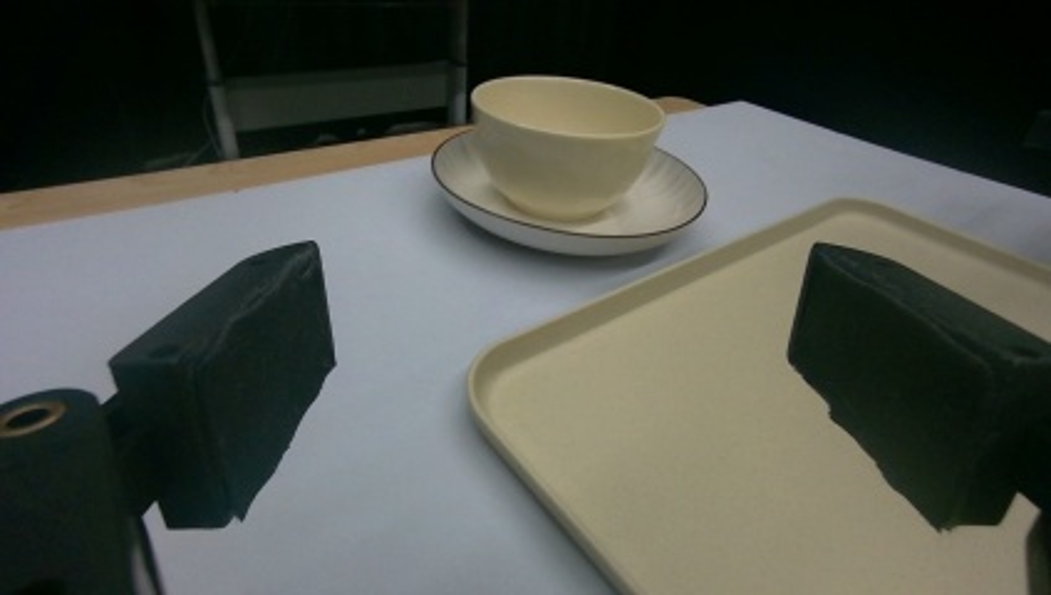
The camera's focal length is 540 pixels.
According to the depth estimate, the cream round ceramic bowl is 29.3 centimetres from the camera.
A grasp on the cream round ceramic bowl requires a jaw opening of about 10.5 centimetres.
